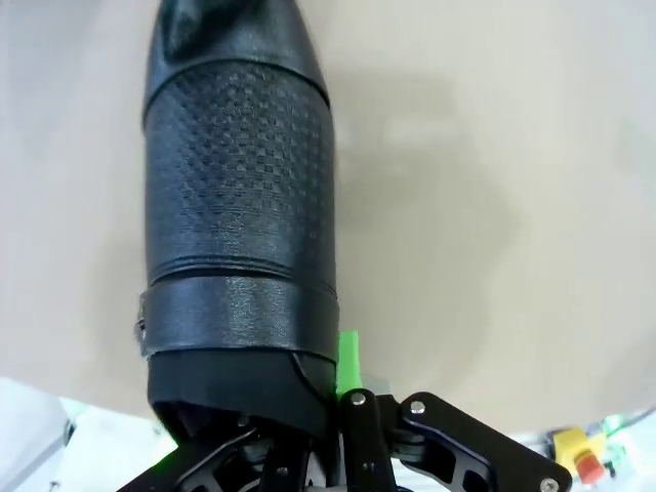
From the viewpoint of this photo, the surface at 451,15 is 0.15m away.
The surface at 314,438 lies at roughly 0.10m from the camera.
The surface at 122,335 and the surface at 47,65 are 0.18m apart.
